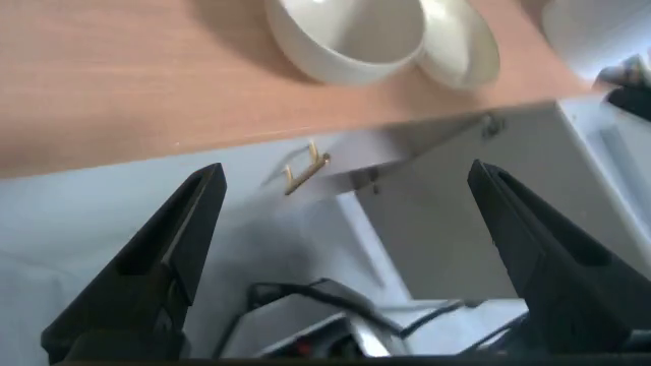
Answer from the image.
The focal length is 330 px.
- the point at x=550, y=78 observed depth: 54.2 cm
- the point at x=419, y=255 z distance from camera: 102.0 cm
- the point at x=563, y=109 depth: 55.3 cm
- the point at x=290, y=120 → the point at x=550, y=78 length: 48.8 cm
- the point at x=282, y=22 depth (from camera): 29.0 cm
